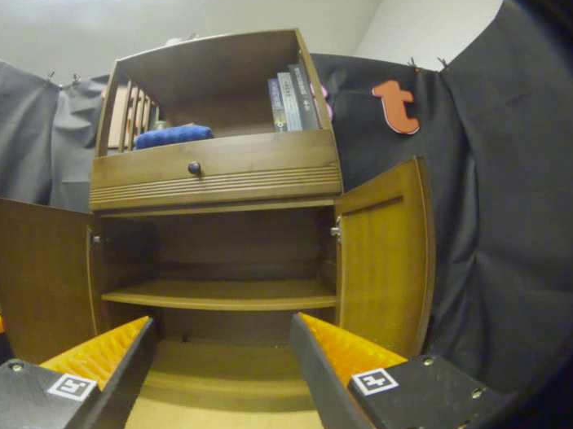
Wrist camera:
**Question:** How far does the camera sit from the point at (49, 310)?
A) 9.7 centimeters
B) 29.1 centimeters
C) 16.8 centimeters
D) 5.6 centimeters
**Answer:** B

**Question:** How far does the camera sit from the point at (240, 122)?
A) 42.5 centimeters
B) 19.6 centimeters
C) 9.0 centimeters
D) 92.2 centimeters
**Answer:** D

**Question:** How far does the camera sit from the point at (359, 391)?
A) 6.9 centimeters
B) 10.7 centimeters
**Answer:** A

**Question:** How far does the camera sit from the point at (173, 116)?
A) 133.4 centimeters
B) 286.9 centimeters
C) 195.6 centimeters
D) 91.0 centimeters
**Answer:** D

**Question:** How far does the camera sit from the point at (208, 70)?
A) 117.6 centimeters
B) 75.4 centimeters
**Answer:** B

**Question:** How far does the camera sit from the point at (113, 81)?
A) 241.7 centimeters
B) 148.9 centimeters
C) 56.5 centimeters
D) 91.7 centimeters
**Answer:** C

